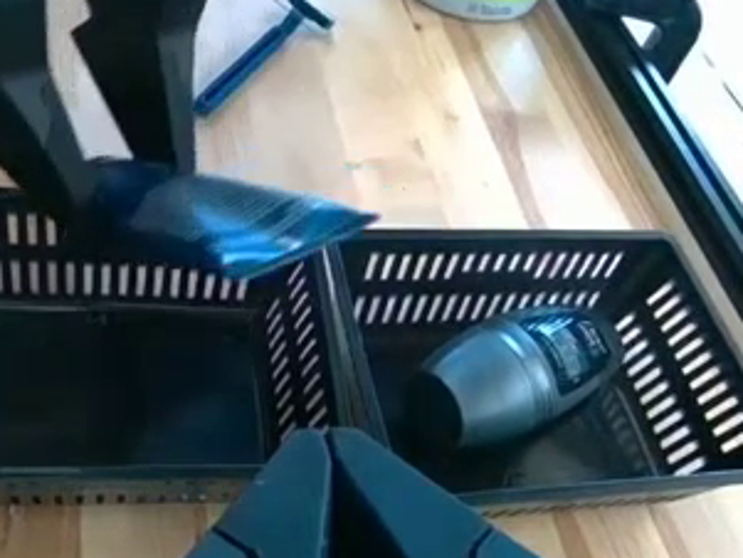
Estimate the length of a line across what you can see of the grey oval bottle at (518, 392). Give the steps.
Actual size: about 4.4 cm
Edges: (490, 322), (534, 432)
Apparent size = sqrt((534 - 490)^2 + (432 - 322)^2) = 118 px
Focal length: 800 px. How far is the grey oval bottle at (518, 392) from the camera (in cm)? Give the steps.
Depth = focal length * actual size / apparent size = 800 * 4.4 / 118 = 29.8 cm
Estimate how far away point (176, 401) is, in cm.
30.4
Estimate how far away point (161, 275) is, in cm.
31.6
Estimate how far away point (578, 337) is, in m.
0.314
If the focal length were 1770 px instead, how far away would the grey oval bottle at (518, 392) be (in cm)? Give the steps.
Depth = focal length * actual size / apparent size = 1770 * 4.4 / 118 = 66.0 cm
